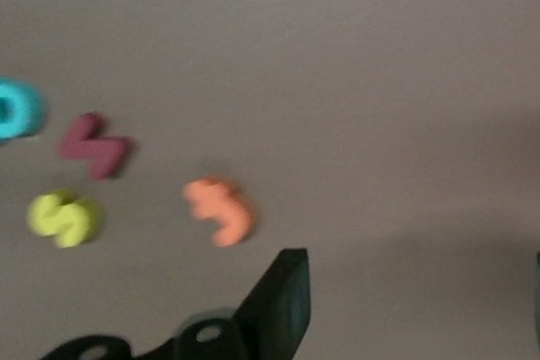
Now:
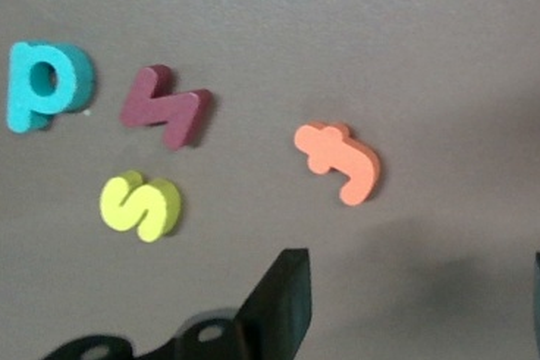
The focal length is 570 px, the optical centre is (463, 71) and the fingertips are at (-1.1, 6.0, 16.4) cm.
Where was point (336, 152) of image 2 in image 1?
[219, 204]
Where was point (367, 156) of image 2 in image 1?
[244, 209]
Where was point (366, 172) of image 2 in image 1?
[241, 221]
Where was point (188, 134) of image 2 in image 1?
[110, 170]
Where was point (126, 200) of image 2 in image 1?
[56, 213]
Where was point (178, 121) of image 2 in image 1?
[103, 159]
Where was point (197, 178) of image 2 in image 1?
[111, 204]
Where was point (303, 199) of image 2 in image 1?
[189, 233]
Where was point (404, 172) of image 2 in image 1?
[279, 220]
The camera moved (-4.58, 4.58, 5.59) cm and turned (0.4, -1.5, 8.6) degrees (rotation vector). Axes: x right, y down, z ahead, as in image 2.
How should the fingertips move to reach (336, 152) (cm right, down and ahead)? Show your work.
In image 1: (219, 204)
Lens distortion: small
Corrected for the turn = (219, 204) rotated by (-0.4, 1.5, -8.6) degrees = (259, 240)
Parallax in y = 240 - 152 = 88 px
Pixels from centre = 240 - 71 = 169 px
Depth = (focal length * move down - pixels from centre * move ahead) / parallax = (570 * 4.58 - 169 * 5.59) / 88 = (2610.6 - 944.71) / 88 = 1665.89 / 88 = 18.9 cm
Right of the camera = (x - centre x) * depth / focal length = (336 - 463) * 18.9 / 570 = -4.2 cm
Down from the camera = (y - centre y) * depth / focal length = (152 - 71) * 18.9 / 570 = 2.7 cm
Offset = (right, down, depth) - fingertips = (-4.2, 2.7, 18.9) - (-1.1, 6.0, 16.4) = (-3.1, -3.3, 2.5) cm
If I closed now, would that point be between the fingertips? no
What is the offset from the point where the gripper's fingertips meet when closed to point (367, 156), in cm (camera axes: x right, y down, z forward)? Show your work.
In image 1: (244, 209)
Lens distortion: small
Corrected for the turn = (244, 209) rotated by (-0.4, 1.5, -8.6) degrees = (284, 242)
Parallax in y = 242 - 156 = 86 px
Pixels from centre = 242 - 71 = 171 px
Depth = (focal length * move down - pixels from centre * move ahead) / parallax = (570 * 4.58 - 171 * 5.59) / 86 = (2610.6 - 955.89) / 86 = 1654.71 / 86 = 19.2 cm
Right of the camera = (x - centre x) * depth / focal length = (367 - 463) * 19.2 / 570 = -3.2 cm
Down from the camera = (y - centre y) * depth / focal length = (156 - 71) * 19.2 / 570 = 2.9 cm
Offset = (right, down, depth) - fingertips = (-3.2, 2.9, 19.2) - (-1.1, 6.0, 16.4) = (-2.1, -3.1, 2.8) cm
If I closed now, would that point be between the fingertips? no
